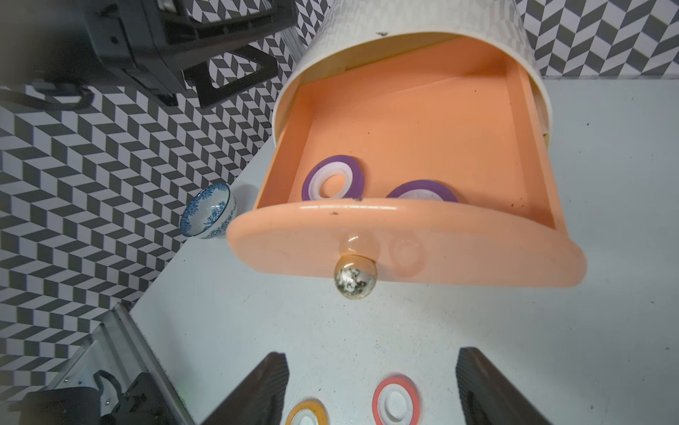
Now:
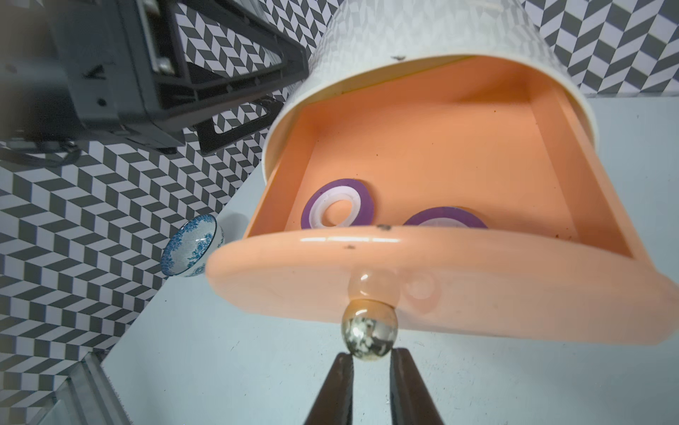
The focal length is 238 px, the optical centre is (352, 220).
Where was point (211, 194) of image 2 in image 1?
[224, 166]
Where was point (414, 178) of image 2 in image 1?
[401, 143]
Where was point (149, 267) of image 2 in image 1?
[168, 231]
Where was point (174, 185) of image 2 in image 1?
[190, 155]
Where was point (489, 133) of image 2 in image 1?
[467, 105]
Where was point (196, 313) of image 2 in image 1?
[211, 271]
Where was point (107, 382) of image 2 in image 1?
[136, 328]
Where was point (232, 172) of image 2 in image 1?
[244, 146]
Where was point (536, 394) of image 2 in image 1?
[504, 341]
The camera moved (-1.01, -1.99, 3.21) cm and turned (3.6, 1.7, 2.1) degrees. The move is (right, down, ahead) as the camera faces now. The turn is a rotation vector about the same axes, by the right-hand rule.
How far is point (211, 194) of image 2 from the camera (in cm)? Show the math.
Same point in image 1: (224, 166)
Lens distortion: small
With the camera's turn undone = (224, 166) rotated by (-3.6, -1.7, -2.1) degrees = (215, 186)
Disparity in y = 186 - 194 = -8 px, too small to triangulate
Depth by eye ≈ 58.9 cm
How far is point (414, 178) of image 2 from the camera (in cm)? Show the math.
Same point in image 1: (401, 143)
Lens distortion: small
With the camera's turn undone = (401, 143) rotated by (-3.6, -1.7, -2.1) degrees = (390, 158)
Disparity in x = 390 - 414 = -24 px
Pixels from centre = 390 - 352 = 38 px
Depth = (focal length * move right - pixels from centre * move ahead) / disparity = (238 * (-1.01) - 38 * 3.21) / (-24) = (-240.38 - 121.98) / (-24) = -362.36 / (-24) = 15.1 cm
